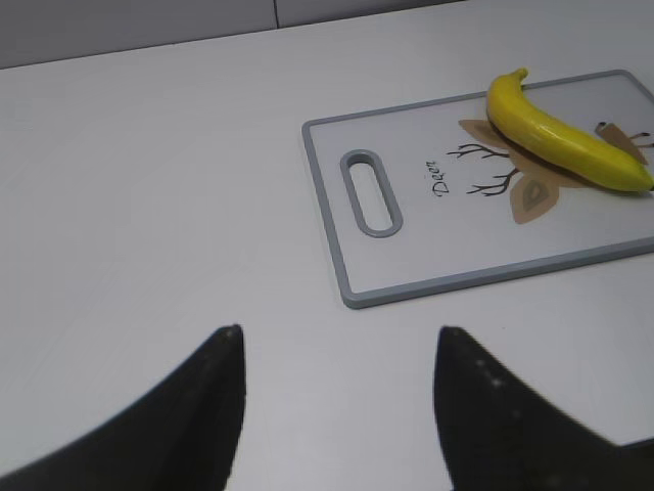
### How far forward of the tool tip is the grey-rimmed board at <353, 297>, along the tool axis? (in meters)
Approx. 0.241 m

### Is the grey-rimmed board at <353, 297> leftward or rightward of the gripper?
Right

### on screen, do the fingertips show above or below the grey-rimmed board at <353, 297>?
Below

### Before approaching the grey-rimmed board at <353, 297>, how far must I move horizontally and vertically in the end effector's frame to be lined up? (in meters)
0.014 m right; 0.110 m down

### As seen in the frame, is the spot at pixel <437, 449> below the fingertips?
Yes

